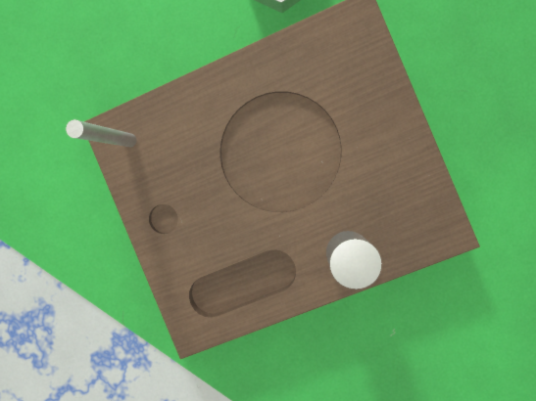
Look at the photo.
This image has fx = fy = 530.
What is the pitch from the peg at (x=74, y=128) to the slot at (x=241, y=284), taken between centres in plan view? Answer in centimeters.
9 centimeters
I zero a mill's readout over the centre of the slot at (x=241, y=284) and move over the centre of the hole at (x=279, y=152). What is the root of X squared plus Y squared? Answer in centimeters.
6 centimeters
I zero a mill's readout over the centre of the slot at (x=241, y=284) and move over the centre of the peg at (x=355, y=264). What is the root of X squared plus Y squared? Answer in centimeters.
5 centimeters
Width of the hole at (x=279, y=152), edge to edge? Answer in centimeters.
5 centimeters
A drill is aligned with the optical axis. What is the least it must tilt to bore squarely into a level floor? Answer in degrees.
4°
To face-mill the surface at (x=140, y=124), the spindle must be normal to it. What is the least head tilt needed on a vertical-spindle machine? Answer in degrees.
0°
